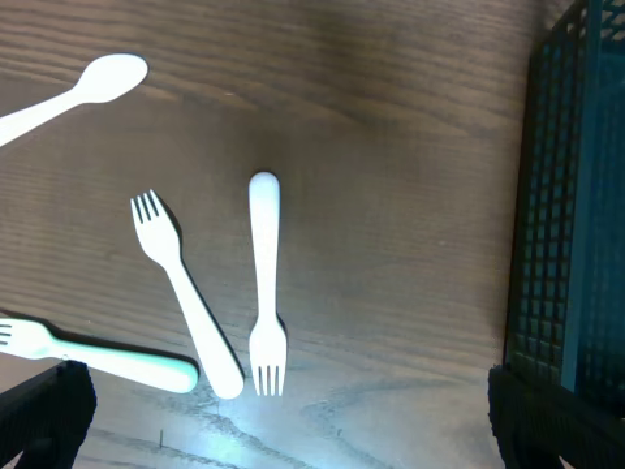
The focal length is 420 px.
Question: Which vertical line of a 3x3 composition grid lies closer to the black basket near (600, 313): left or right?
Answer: right

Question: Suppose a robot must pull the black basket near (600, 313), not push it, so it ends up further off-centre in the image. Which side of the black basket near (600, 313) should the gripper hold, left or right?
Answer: right

